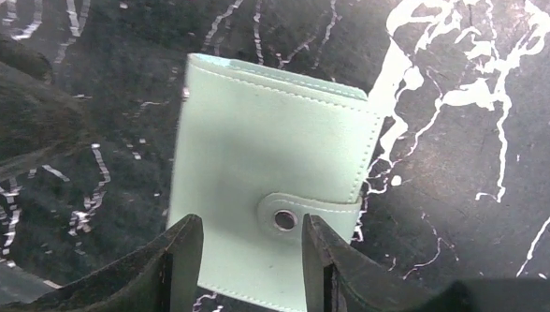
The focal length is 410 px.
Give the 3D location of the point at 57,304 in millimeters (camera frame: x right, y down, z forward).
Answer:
(-36, 25, 66)

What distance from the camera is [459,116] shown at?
162 mm

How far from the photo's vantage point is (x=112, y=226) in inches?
8.18

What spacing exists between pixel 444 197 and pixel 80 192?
0.174 meters

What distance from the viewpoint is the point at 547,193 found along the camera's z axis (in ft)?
0.545

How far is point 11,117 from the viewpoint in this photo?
0.096m

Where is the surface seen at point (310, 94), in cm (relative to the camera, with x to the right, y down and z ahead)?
(1.3, -2.2, 15.0)

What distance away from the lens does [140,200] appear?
20.0 centimetres

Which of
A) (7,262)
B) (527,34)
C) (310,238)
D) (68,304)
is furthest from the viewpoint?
(7,262)

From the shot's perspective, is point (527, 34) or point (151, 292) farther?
point (527, 34)

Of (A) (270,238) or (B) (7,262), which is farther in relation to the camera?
(B) (7,262)

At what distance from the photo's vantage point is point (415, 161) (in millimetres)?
171

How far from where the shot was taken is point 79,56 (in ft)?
0.591

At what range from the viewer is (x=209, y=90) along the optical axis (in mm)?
158

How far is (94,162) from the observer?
19.7 centimetres

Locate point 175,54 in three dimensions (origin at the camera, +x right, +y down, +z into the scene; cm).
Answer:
(-4.2, -4.3, 17.3)

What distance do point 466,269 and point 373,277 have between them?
4.82 inches

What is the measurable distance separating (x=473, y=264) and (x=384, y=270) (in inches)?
4.50

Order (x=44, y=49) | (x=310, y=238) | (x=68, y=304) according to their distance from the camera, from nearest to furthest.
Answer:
(x=68, y=304) → (x=310, y=238) → (x=44, y=49)

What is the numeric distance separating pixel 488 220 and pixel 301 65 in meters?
0.104

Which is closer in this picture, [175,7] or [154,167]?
[175,7]

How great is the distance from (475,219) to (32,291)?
0.246 metres

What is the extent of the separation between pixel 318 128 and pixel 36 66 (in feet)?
0.321
